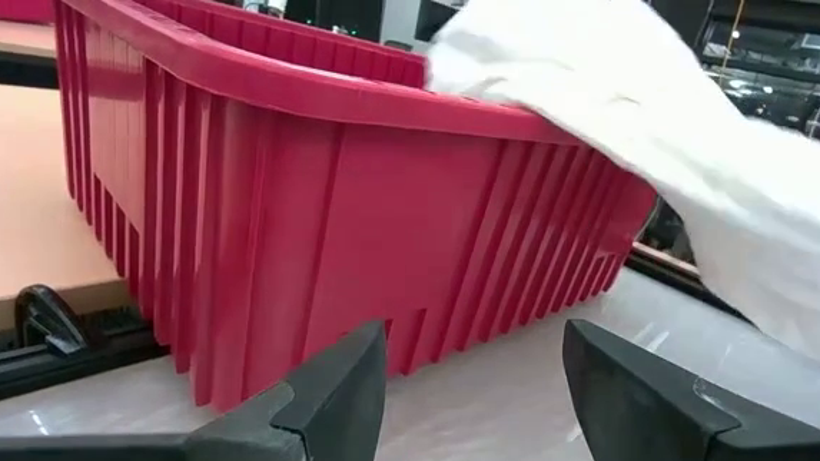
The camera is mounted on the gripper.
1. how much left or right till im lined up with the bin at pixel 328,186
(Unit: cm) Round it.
6 cm to the left
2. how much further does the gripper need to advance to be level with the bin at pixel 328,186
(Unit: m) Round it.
0.11 m
